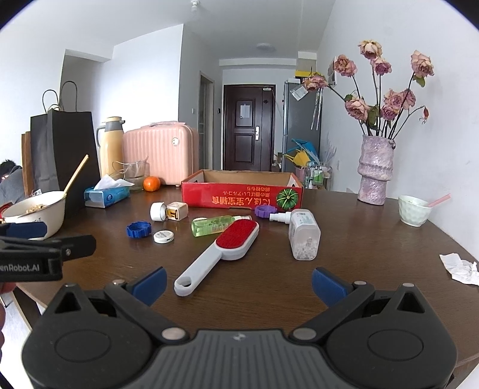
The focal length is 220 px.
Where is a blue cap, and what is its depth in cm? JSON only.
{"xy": [138, 229], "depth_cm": 44.6}
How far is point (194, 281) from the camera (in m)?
0.282
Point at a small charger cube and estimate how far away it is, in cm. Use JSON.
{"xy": [177, 211], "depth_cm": 50.6}
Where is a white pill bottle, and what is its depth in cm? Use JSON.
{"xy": [304, 233], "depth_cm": 34.6}
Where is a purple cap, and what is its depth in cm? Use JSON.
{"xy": [264, 211], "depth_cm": 53.3}
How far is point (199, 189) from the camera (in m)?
0.585
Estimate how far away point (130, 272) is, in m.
0.313
